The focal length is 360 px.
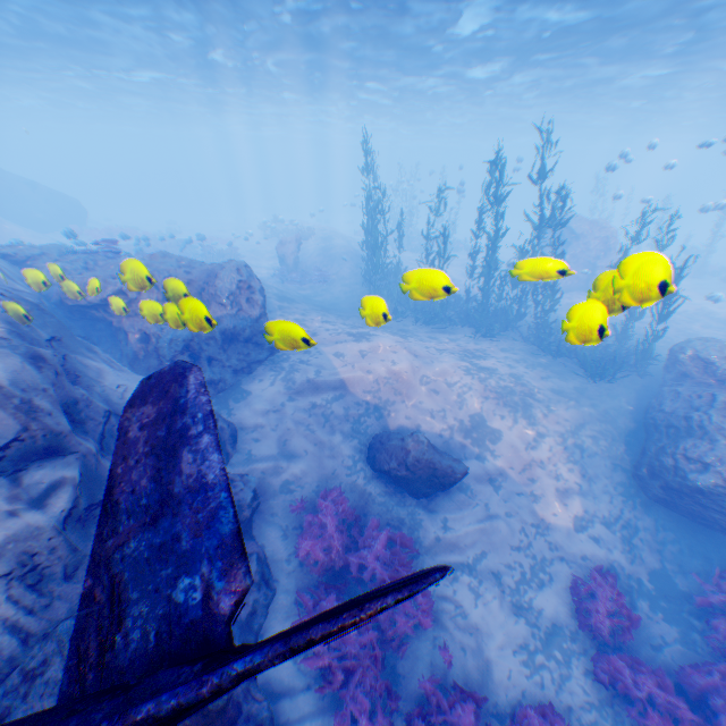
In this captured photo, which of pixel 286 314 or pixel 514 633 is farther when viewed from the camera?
pixel 286 314

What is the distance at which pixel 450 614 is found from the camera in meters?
7.64

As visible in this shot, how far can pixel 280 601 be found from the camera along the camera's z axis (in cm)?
740

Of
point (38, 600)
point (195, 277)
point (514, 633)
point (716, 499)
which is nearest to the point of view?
point (38, 600)

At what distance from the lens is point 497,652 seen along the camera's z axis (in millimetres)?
7129

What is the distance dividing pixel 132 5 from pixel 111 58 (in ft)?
34.5

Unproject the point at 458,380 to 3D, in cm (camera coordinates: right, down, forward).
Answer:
(322, 59, 1220)

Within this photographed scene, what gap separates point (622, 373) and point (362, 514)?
1134 cm

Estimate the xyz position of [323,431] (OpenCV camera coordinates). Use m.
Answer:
(-1.12, 1.96, 10.37)

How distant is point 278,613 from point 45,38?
30908mm

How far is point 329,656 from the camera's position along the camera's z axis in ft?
21.8

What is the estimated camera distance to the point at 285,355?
39.9 feet

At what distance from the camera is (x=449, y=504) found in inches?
372

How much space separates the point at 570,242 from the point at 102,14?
91.7 ft

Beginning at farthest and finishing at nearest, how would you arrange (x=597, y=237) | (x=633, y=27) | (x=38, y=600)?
(x=597, y=237) > (x=633, y=27) > (x=38, y=600)

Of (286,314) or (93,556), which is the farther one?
(286,314)

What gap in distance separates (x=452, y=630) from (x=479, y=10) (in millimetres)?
22002

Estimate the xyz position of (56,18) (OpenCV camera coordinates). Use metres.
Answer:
(-14.86, -16.67, 17.58)

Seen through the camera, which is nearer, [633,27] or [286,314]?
[286,314]

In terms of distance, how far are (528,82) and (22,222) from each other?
4327 centimetres

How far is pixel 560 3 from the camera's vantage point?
1451 centimetres

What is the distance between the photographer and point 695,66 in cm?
2117

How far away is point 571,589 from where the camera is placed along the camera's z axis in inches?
325
